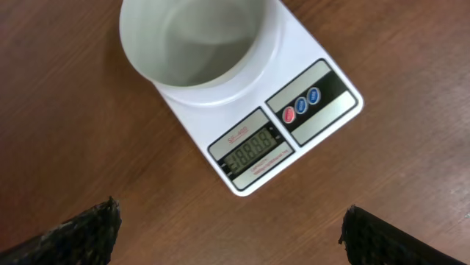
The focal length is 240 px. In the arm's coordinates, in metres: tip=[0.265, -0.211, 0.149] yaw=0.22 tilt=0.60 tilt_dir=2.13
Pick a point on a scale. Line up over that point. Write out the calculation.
Scale: pixel (253, 132)
Spot straight below the gripper: (266, 182)
Gap right in the picture ≈ -0.012 m
Gap up in the picture ≈ 0.048 m
Picture right, in the arm's axes = (cos(yaw), sin(yaw)) = (cos(0.22), sin(0.22)) = (0.976, 0.218)
Picture up, in the arm's axes = (-sin(yaw), cos(yaw)) = (-0.218, 0.976)
Move = gap right × picture right + gap up × picture up = -0.012 × (0.976, 0.218) + 0.048 × (-0.218, 0.976) = (-0.022, 0.044) m
Target = tip + move = (0.265, -0.211) + (-0.022, 0.044) = (0.243, -0.167) m
Distance to move = √((-0.022)² + 0.044²) = 0.049 m
Lined up already (within 0.02 m)? 0.049 ≥ 0.02, so no
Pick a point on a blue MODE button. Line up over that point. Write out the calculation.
Blue MODE button: pixel (313, 96)
Spot straight below the gripper: (266, 182)
Gap right in the picture ≈ 0.046 m
Gap up in the picture ≈ 0.081 m
Picture right, in the arm's axes = (cos(yaw), sin(yaw)) = (cos(0.22), sin(0.22)) = (0.976, 0.218)
Picture up, in the arm's axes = (-sin(yaw), cos(yaw)) = (-0.218, 0.976)
Move = gap right × picture right + gap up × picture up = 0.046 × (0.976, 0.218) + 0.081 × (-0.218, 0.976) = (0.027, 0.089) m
Target = tip + move = (0.265, -0.211) + (0.027, 0.089) = (0.292, -0.122) m
Distance to move = √(0.027² + 0.089²) = 0.093 m
Lined up already (within 0.02 m)? 0.093 ≥ 0.02, so no
